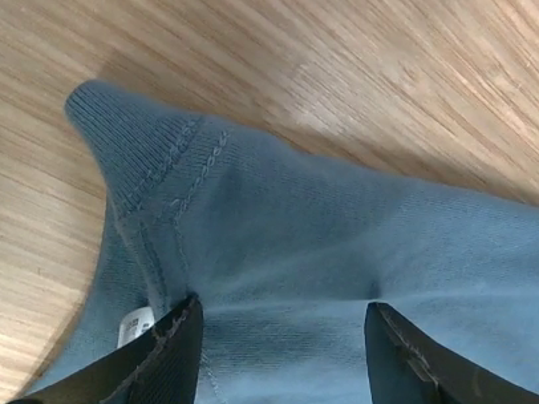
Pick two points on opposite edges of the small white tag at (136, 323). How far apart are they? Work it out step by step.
Actual size ~ 1.2 cm
Edge pixels: (118, 335), (152, 313)
Size in pixels = sqrt((152 - 118)**2 + (335 - 313)**2) = 40 px
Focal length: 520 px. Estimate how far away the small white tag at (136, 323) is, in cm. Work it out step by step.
Depth = focal length * actual size / size in pixels = 520 * 1.2 / 40 = 15.6 cm
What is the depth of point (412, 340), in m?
0.108
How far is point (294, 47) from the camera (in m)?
0.123
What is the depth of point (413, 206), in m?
0.154
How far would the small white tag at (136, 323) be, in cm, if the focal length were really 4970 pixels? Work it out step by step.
Depth = focal length * actual size / size in pixels = 4970 * 1.2 / 40 = 149.1 cm
